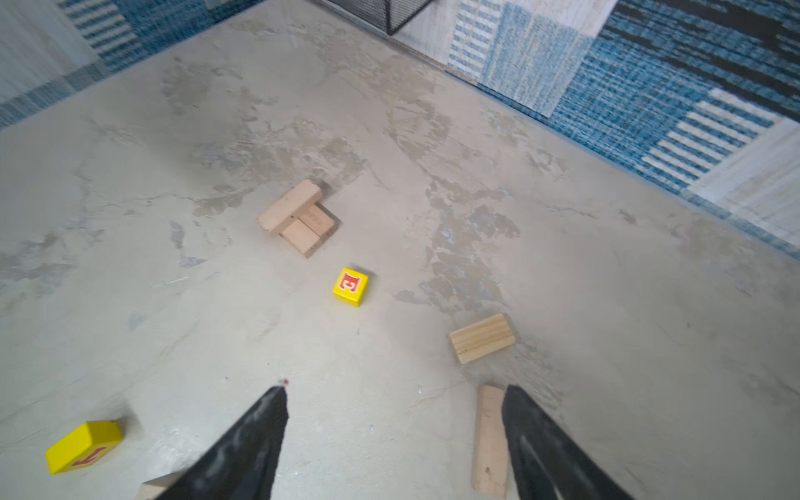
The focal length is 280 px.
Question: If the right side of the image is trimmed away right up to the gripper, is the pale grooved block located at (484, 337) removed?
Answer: yes

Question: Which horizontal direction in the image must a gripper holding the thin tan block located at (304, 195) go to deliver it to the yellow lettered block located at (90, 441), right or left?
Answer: left

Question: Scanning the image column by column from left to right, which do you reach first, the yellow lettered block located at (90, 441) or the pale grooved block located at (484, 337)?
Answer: the yellow lettered block

